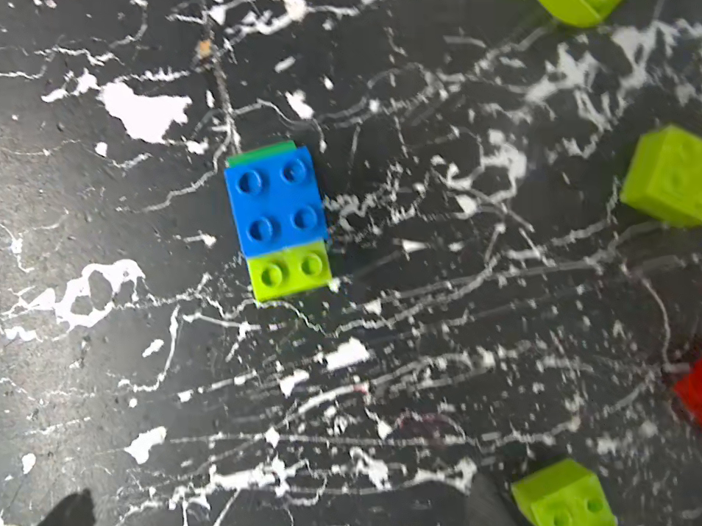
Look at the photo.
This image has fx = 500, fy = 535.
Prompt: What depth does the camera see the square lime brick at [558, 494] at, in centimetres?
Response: 21.5 cm

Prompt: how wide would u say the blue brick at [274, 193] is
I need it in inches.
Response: 1.2 in

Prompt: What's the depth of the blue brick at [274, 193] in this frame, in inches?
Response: 7.0 in

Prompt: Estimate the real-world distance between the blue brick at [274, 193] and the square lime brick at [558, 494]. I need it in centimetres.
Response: 17.5 cm

